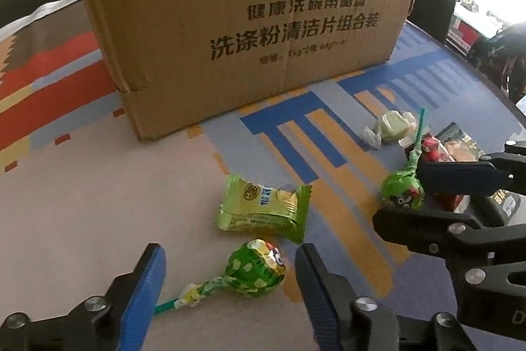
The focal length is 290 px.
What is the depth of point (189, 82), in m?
0.151
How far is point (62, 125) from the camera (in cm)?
19.5
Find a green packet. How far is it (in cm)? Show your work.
Location: (263, 209)
Edge pixels: (222, 200), (307, 214)
Size in pixels = sqrt((307 - 222)^2 + (214 - 200)^2) = 86 px
True size: about 4.3 cm
Distance = focal length * true size / size in pixels = 290 * 4.3 / 86 = 14.5 cm
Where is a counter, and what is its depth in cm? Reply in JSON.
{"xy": [0, 213], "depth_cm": 15.2}
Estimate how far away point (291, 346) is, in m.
0.111
